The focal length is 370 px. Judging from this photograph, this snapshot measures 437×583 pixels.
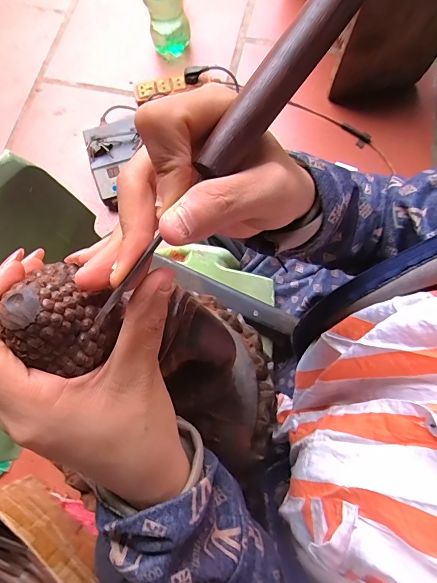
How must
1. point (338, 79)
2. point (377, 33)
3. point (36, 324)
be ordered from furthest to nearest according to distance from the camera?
point (338, 79), point (377, 33), point (36, 324)

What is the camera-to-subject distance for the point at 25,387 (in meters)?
0.14

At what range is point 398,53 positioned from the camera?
2.491ft

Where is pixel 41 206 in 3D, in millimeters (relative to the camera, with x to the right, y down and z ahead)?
(-191, -93, 380)

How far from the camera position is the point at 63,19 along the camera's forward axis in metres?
0.93

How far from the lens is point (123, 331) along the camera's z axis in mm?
163

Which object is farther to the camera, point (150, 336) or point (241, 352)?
point (241, 352)

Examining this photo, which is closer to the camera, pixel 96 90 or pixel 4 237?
pixel 4 237

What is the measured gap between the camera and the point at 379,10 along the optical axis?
66.6cm

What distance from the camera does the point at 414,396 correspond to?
0.26m

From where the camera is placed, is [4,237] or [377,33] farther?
[377,33]

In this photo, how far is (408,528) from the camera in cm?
20.4

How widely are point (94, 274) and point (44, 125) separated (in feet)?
3.01

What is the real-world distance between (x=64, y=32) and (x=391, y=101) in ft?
2.85

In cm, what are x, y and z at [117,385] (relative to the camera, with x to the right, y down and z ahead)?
(-4.6, 4.1, 16.8)

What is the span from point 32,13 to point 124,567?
4.159 feet

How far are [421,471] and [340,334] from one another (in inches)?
4.55

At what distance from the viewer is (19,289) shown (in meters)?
0.14

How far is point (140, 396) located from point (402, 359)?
6.77 inches

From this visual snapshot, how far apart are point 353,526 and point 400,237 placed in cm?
20.9

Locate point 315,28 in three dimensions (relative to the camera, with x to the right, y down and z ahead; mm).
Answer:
(38, -106, 144)

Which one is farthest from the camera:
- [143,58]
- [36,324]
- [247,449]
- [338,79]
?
[143,58]

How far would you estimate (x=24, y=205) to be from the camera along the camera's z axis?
14.21 inches
